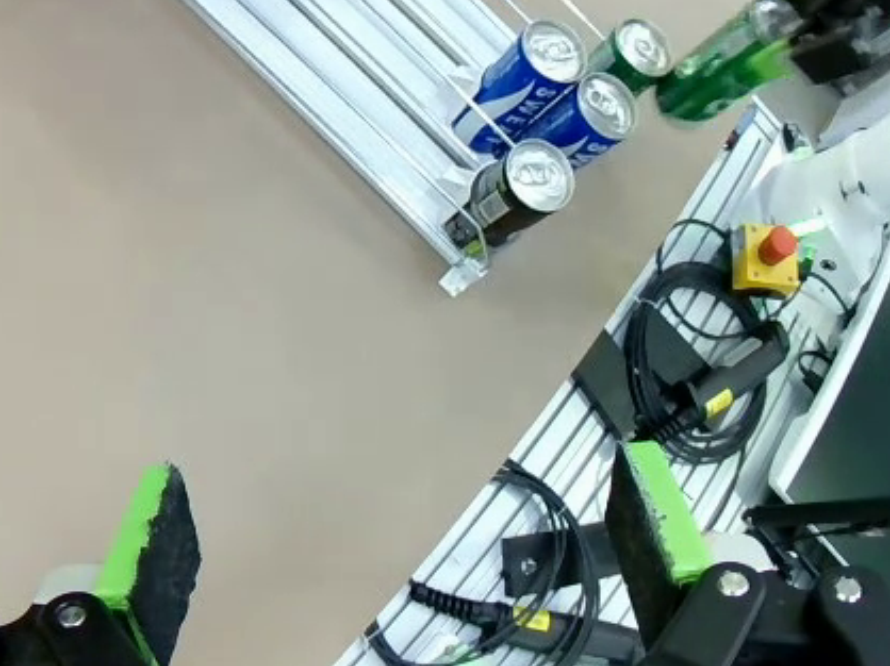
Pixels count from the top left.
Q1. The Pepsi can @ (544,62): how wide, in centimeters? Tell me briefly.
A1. For the Pepsi can @ (544,62), the width is 4.8 centimetres.

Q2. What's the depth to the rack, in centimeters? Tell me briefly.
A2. The distance between the lens and the rack is 63.8 centimetres.

